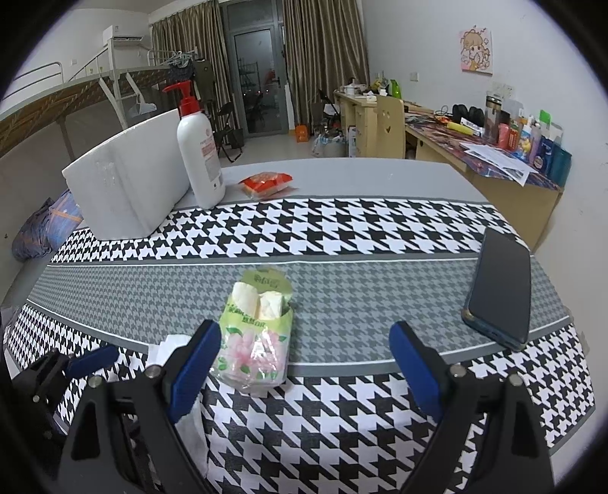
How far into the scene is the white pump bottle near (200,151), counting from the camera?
270 mm
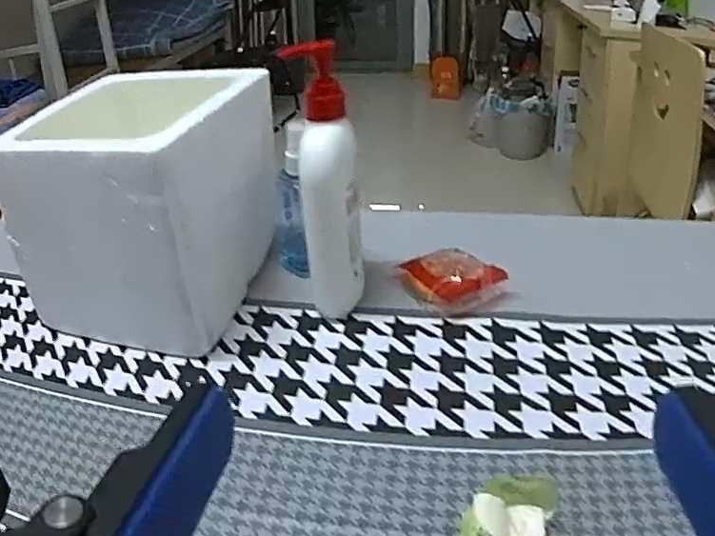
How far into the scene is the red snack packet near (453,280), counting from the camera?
438 mm
